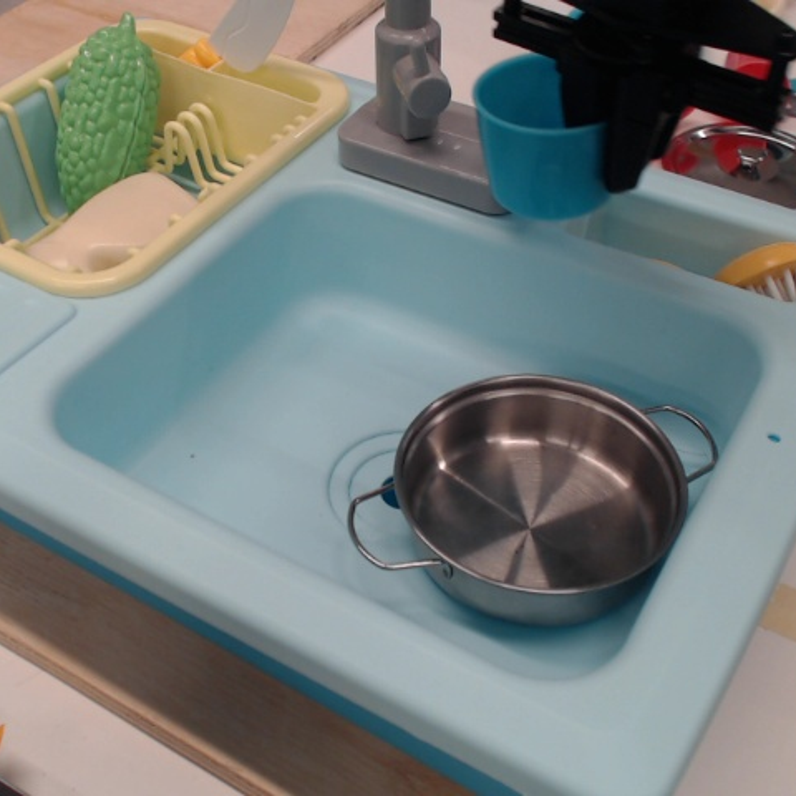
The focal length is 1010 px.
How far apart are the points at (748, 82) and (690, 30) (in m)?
0.027
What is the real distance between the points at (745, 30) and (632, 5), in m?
0.033
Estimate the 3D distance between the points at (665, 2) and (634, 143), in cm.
5.0
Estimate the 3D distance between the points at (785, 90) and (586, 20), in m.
0.065
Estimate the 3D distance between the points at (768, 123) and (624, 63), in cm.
4.9
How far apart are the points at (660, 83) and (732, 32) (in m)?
0.025
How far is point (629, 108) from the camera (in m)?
0.321
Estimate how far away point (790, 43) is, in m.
0.288
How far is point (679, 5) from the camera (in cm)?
29.7
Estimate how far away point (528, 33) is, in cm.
33.6
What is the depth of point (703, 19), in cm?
29.8
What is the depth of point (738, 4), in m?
0.301
